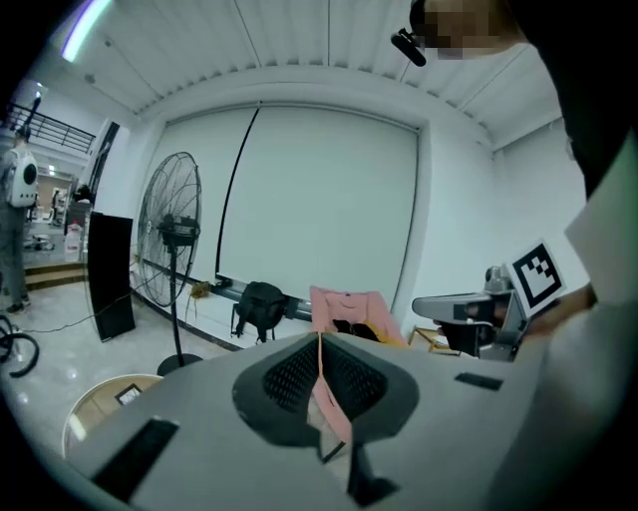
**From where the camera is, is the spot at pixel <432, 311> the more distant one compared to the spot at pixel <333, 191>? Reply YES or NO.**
NO

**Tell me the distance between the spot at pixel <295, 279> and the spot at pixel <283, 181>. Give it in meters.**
0.93 meters

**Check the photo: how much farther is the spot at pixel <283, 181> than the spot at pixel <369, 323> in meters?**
0.29 meters

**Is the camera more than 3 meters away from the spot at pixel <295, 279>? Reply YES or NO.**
NO

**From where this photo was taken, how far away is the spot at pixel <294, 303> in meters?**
1.41 meters

